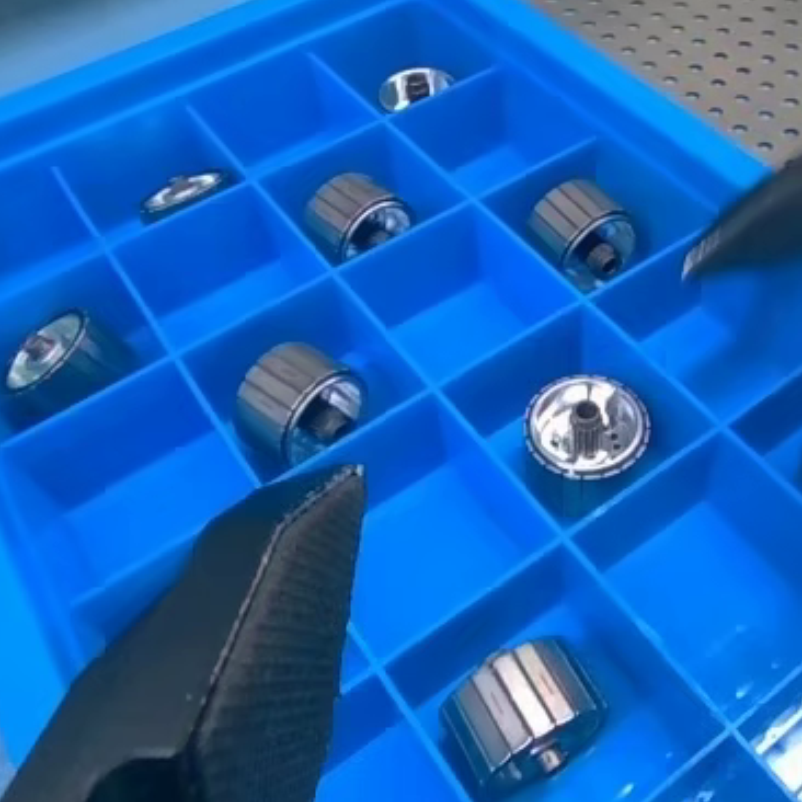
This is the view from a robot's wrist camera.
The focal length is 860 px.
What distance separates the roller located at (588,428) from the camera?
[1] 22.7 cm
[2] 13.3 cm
1
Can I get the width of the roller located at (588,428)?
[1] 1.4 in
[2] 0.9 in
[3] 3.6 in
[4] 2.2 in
1
